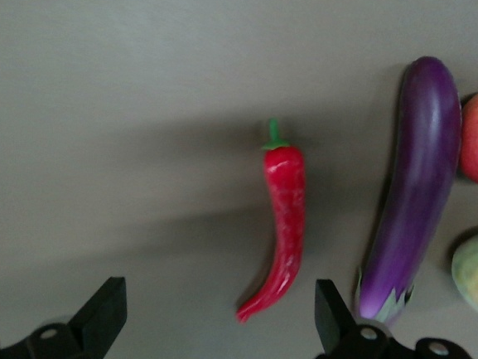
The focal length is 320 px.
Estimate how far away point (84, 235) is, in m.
0.254
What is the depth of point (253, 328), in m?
0.298
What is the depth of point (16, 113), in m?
0.222
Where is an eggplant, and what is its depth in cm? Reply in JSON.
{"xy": [427, 139], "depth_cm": 22.3}
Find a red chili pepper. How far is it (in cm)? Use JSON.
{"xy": [284, 160], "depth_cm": 22.9}
